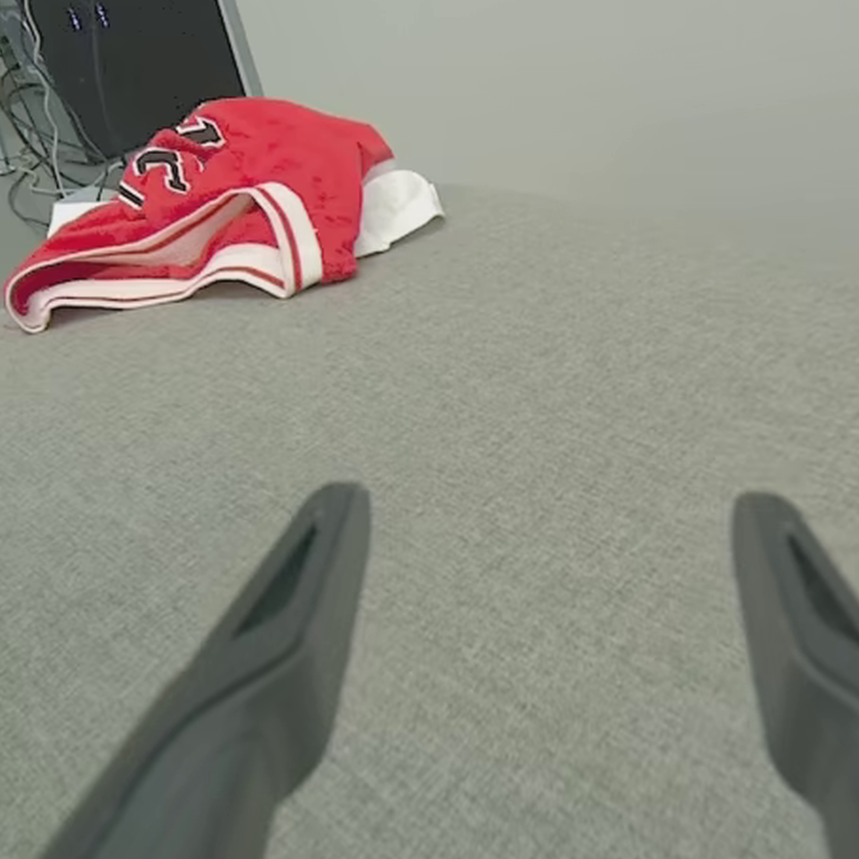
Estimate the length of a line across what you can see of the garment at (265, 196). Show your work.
Real span ≈ 18.5 cm
Edge pixels: (66, 224), (418, 176)
Span in pixels = √((418 - 66)² + (224 - 176)²) = 355 px
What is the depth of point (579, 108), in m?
0.787
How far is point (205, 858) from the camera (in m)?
0.065
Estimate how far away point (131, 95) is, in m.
1.959
